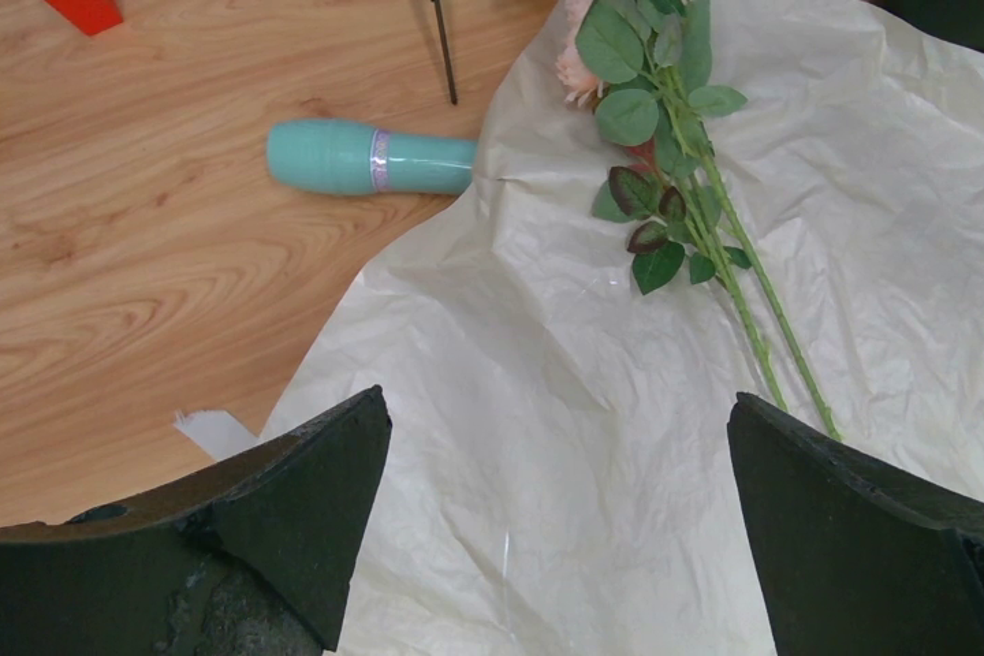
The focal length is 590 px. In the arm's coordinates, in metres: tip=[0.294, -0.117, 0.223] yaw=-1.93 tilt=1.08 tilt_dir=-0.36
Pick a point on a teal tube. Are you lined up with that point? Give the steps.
Teal tube: at (334, 156)
Spot straight below the gripper: (559, 428)
Error right in the picture ≈ -0.130 m
Error up in the picture ≈ 0.153 m
Picture right, in the arm's axes = (cos(yaw), sin(yaw)) = (cos(-1.93), sin(-1.93)) = (-0.352, -0.936)
Picture up, in the arm's axes = (-sin(yaw), cos(yaw)) = (0.936, -0.352)
Move = error right · picture right + error up · picture up = -0.130 · (-0.352, -0.936) + 0.153 · (0.936, -0.352) = (0.189, 0.068) m
New position = tip + move = (0.294, -0.117) + (0.189, 0.068) = (0.483, -0.049) m
Length of the move = √(0.189² + 0.068²) = 0.201 m
Lined up (within 0.02 m)? 0.201 ≥ 0.02, so no
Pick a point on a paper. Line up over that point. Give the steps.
Paper: at (930, 174)
Spot straight below the gripper: (559, 428)
Error right in the picture ≈ 0.244 m
Error up in the picture ≈ 0.167 m
Picture right, in the arm's axes = (cos(yaw), sin(yaw)) = (cos(-1.93), sin(-1.93)) = (-0.352, -0.936)
Picture up, in the arm's axes = (-sin(yaw), cos(yaw)) = (0.936, -0.352)
Move = error right · picture right + error up · picture up = 0.244 · (-0.352, -0.936) + 0.167 · (0.936, -0.352) = (0.070, -0.287) m
New position = tip + move = (0.294, -0.117) + (0.070, -0.287) = (0.364, -0.404) m
Length of the move = √(0.070² + (-0.287)²) = 0.295 m
Already lined up (within 0.02 m)? 0.295 ≥ 0.02, so no
